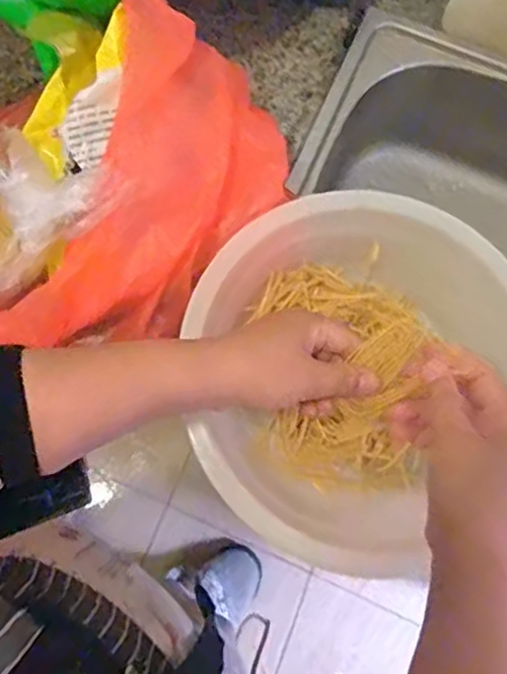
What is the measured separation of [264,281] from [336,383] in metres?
0.179

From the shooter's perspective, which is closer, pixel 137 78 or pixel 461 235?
pixel 137 78

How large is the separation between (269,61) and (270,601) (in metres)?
0.991

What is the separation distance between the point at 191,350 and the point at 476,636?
206 mm

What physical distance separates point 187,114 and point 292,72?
0.250 meters

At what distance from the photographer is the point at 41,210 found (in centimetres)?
43.2

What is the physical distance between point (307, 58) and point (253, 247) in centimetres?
29.7

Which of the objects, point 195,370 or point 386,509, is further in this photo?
point 386,509

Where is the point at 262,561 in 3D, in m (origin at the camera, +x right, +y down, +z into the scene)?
(0.015, 0.421, 1.253)

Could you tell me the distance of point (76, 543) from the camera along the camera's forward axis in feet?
1.433

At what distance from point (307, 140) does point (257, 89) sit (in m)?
0.084

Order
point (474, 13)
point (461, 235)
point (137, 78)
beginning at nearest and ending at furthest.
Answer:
point (137, 78) < point (461, 235) < point (474, 13)

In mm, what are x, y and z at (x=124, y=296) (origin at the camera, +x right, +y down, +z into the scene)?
(-98, -32, 463)

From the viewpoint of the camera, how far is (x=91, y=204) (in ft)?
1.419

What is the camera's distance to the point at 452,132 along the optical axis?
2.544ft

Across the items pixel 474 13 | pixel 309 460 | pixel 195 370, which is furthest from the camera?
pixel 474 13

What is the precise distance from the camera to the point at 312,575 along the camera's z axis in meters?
1.244

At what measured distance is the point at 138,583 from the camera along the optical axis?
1.450 feet

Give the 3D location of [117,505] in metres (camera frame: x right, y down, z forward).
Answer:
(-0.263, 0.319, 1.234)

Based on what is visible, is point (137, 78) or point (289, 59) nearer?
point (137, 78)

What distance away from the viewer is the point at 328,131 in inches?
24.80

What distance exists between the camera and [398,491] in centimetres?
52.9

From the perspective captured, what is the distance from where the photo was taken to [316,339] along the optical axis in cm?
38.8
